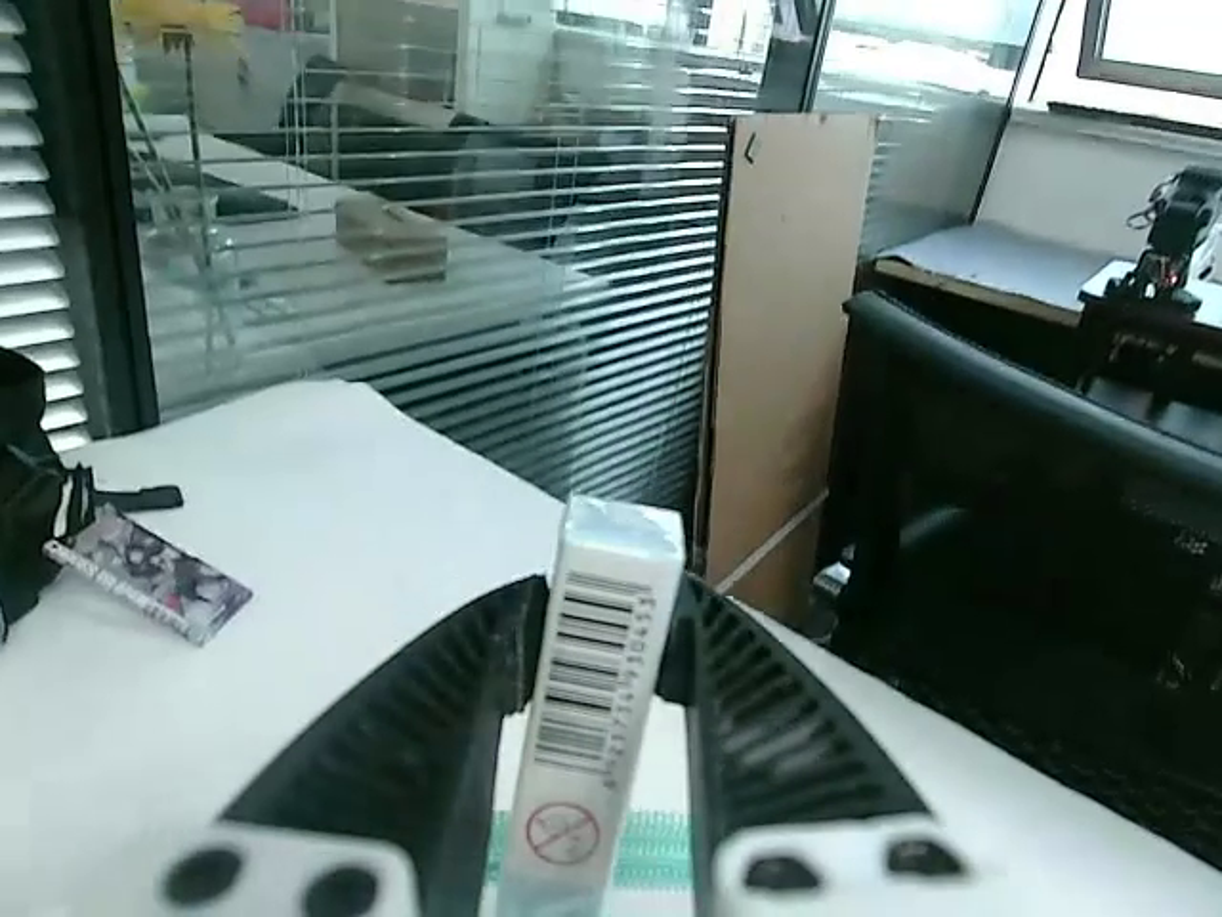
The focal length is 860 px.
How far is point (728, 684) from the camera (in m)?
0.112
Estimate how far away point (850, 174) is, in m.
1.327
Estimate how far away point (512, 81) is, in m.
0.872
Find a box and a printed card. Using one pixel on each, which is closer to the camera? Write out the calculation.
Box: pixel (602, 669), depth ≈ 13.3 cm
Printed card: pixel (149, 570), depth ≈ 49.5 cm
Comparison: 13.3 < 49.5
Answer: box
